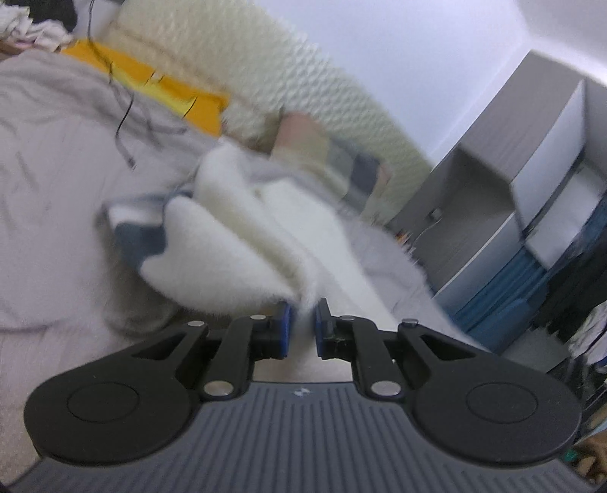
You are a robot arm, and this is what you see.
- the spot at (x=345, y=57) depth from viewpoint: 1146 millimeters.
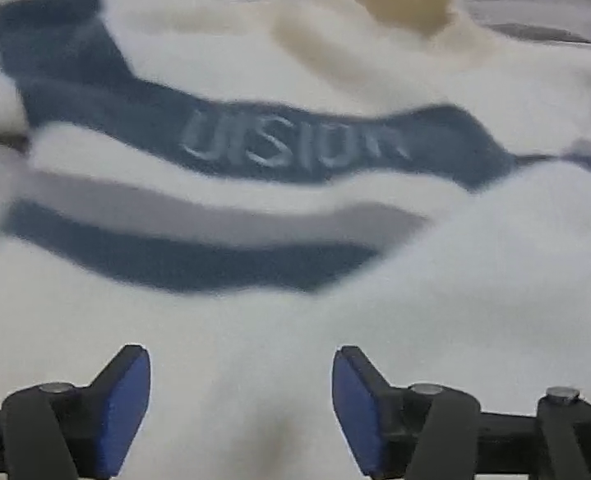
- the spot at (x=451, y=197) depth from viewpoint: 317 millimeters.
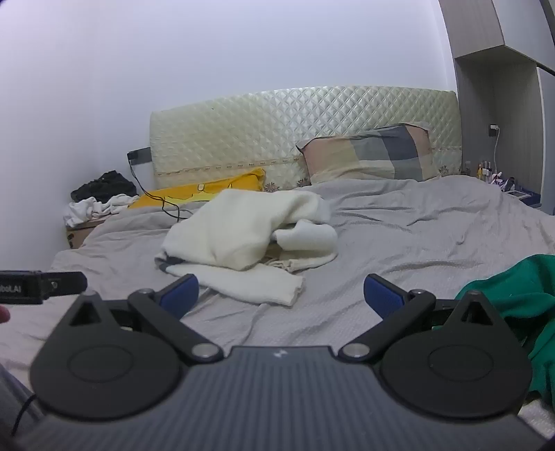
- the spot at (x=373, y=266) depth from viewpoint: 493 millimeters.
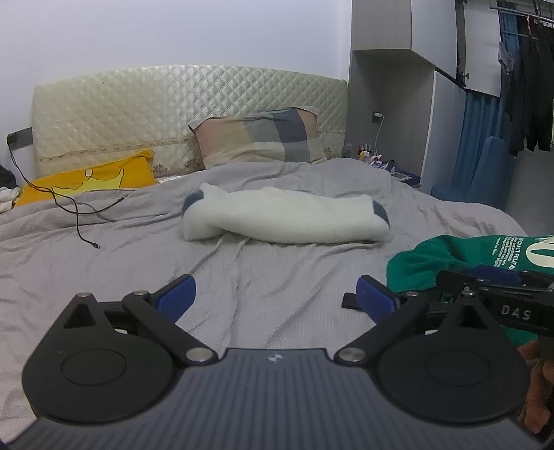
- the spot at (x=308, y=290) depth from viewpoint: 476 millimeters.
